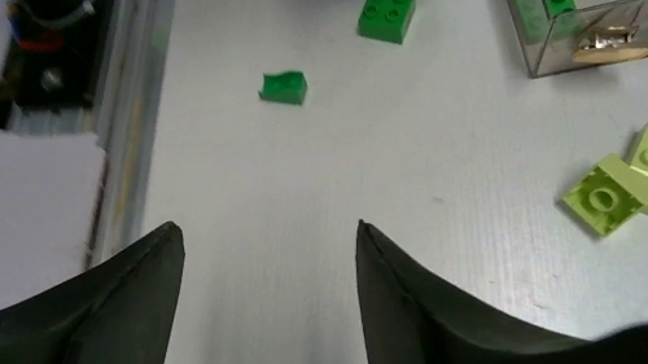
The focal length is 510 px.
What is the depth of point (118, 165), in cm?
39.6
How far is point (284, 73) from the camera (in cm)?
35.9
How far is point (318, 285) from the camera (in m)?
0.318
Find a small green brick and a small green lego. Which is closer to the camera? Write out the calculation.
Small green brick: pixel (614, 193), depth ≈ 27.0 cm
Small green lego: pixel (386, 14), depth ≈ 34.6 cm
Compare the depths: 27.0 < 34.6
Closer to the camera: small green brick
